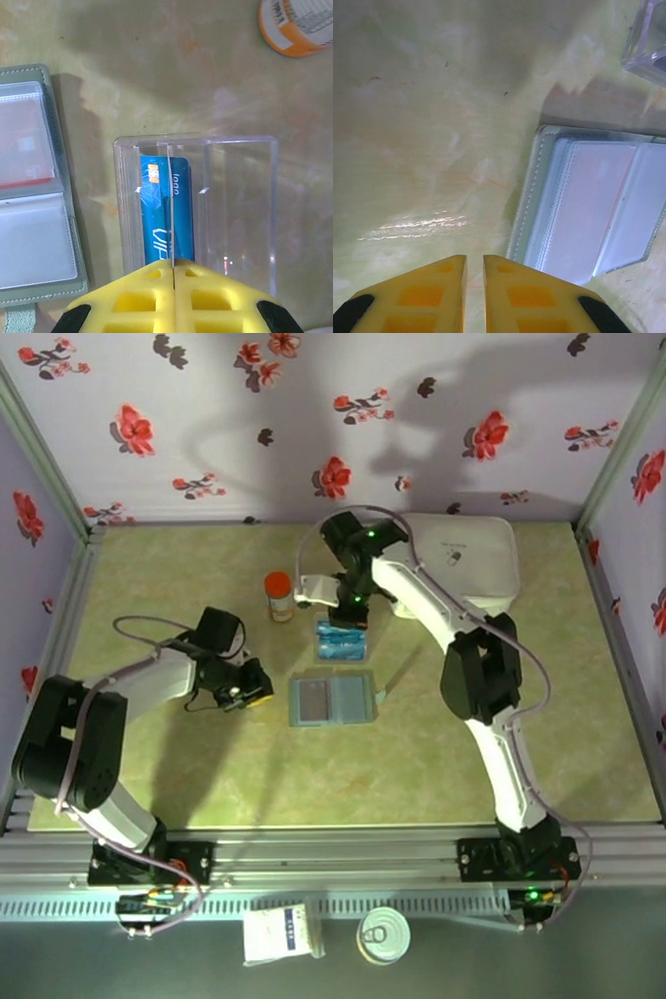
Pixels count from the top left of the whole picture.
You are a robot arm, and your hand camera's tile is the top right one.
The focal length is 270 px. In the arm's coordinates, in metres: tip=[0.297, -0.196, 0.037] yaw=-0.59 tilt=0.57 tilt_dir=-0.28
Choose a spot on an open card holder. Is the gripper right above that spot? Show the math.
Open card holder: pixel (596, 208)
Where the gripper would land: (443, 218)
Error right in the picture: about 0.090 m
Error up in the picture: about -0.014 m, ignoring height (the point only appears above the landing spot because of the viewpoint)
Picture right, in the arm's axes = (cos(yaw), sin(yaw)) = (cos(-0.59), sin(-0.59)) = (0.831, -0.556)
Picture up, in the arm's axes = (-sin(yaw), cos(yaw)) = (0.556, 0.831)
Move = error right * picture right + error up * picture up = 0.090 * (0.831, -0.556) + (-0.014) * (0.556, 0.831) = (0.067, -0.062) m
New position = tip + move = (0.297, -0.196) + (0.067, -0.062) = (0.364, -0.258) m
Distance to move = sqrt(0.067^2 + (-0.062)^2) = 0.091 m
Lined up (within 0.02 m)? 0.091 >= 0.02, so no
